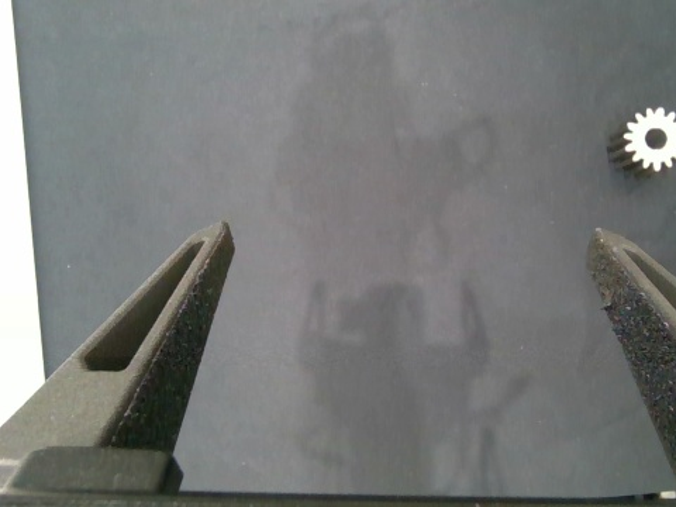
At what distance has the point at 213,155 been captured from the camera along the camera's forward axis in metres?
0.349

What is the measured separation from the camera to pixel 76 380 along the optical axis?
0.076 metres

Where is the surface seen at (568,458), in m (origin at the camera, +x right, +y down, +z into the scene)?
(0.165, 0.147, 0.313)

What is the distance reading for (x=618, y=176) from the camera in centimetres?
31.8

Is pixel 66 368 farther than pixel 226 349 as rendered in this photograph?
No

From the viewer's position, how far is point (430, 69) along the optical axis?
0.336 metres

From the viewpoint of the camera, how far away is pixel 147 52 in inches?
14.10

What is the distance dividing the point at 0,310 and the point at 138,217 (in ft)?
0.412

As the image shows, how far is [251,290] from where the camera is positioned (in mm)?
343

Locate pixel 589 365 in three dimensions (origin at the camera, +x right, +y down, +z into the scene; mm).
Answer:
(181, 81, 314)

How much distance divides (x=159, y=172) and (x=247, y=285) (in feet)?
0.354

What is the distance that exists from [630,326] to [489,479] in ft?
0.877

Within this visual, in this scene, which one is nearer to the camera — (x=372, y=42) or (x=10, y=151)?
(x=372, y=42)

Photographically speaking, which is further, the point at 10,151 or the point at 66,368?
the point at 10,151

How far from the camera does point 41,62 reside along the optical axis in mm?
367

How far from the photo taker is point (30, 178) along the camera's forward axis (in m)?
0.363

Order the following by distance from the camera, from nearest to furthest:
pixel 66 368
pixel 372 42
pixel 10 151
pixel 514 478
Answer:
pixel 66 368, pixel 514 478, pixel 372 42, pixel 10 151

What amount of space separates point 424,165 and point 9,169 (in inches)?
12.42

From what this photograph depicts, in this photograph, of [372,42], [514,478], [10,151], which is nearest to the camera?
[514,478]

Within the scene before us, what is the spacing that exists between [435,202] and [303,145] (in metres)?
0.107

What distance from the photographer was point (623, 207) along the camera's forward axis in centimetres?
31.7

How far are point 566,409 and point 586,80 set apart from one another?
0.241 meters

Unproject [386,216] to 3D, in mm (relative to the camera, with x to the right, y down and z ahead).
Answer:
(36, -27, 335)
